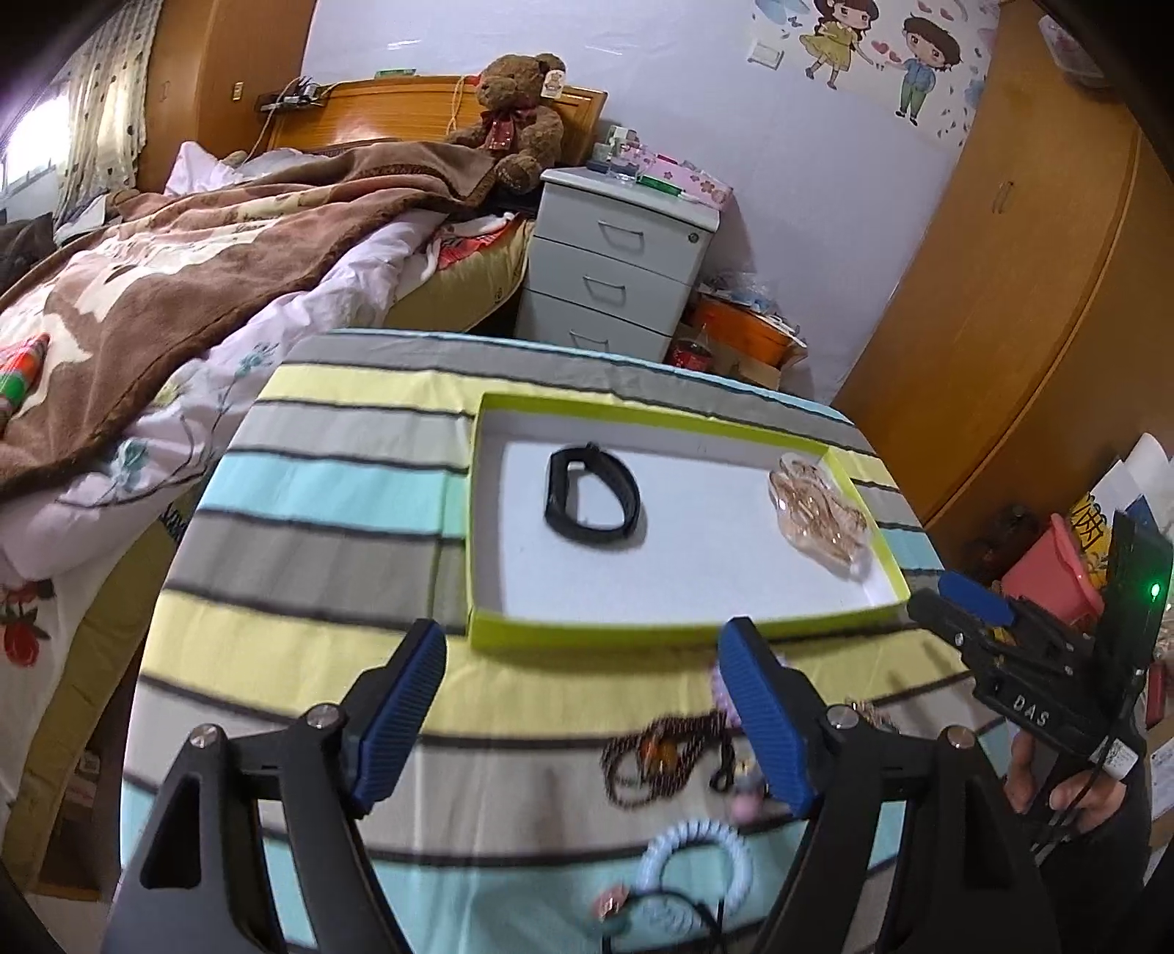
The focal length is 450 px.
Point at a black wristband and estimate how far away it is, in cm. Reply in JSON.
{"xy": [609, 468], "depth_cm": 26.8}
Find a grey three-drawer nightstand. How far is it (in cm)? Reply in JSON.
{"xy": [617, 249], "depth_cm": 88.5}
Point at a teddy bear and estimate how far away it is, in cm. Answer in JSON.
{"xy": [519, 130], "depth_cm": 82.3}
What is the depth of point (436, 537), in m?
0.226
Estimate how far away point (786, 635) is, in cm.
22.6
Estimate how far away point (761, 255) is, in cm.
116.3
